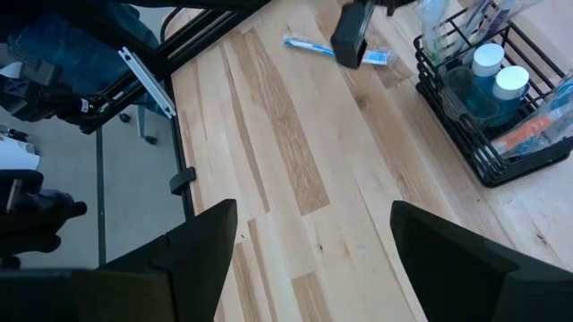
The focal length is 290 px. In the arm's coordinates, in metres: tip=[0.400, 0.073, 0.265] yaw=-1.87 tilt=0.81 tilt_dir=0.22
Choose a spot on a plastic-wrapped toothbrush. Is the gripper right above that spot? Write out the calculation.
Plastic-wrapped toothbrush: pixel (377, 57)
Where the gripper would land: (402, 244)
Error right in the picture ≈ -0.003 m
Error up in the picture ≈ 0.257 m
Picture right, in the arm's axes = (cos(yaw), sin(yaw)) = (cos(-1.87), sin(-1.87)) = (-0.295, -0.956)
Picture up, in the arm's axes = (-sin(yaw), cos(yaw)) = (0.956, -0.295)
Move = error right · picture right + error up · picture up = -0.003 · (-0.295, -0.956) + 0.257 · (0.956, -0.295) = (0.247, -0.073) m
New position = tip + move = (0.400, 0.073) + (0.247, -0.073) = (0.647, 0.000) m
Distance to move = √(0.247² + (-0.073)²) = 0.258 m
Lined up (within 0.02 m)? 0.258 ≥ 0.02, so no
